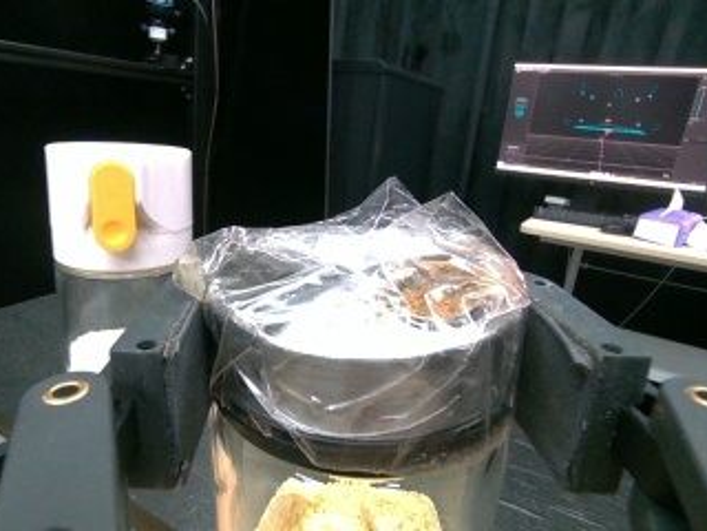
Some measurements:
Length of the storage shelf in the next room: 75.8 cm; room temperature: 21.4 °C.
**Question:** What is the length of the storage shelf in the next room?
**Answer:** 75.8 cm

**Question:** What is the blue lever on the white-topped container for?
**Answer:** The lever-like piece on the white top is yellow, not blue, and the photo doesn't show what it is for.

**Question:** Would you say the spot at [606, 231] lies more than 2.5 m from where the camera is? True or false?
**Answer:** false

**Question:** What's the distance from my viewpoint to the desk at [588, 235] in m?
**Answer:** 1.3 m

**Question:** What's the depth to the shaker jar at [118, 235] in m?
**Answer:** 0.2 m

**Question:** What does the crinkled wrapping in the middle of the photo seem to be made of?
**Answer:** It seems to be made of thin, clear plastic.

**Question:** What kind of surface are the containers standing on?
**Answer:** They are standing on a dark, flat surface.

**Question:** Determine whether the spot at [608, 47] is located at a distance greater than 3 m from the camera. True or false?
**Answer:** false

